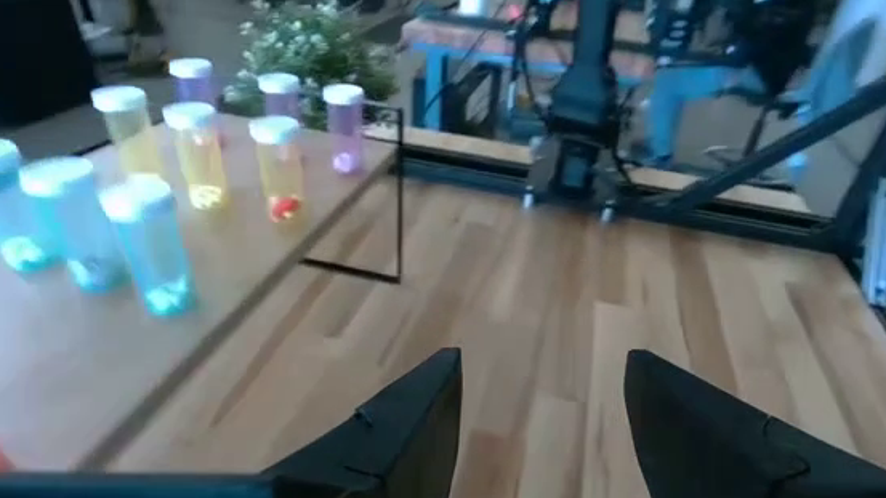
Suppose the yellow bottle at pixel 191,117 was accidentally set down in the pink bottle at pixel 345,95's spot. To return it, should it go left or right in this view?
left
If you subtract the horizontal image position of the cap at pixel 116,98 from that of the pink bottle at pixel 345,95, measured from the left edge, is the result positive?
yes
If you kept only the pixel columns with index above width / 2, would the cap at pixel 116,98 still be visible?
no
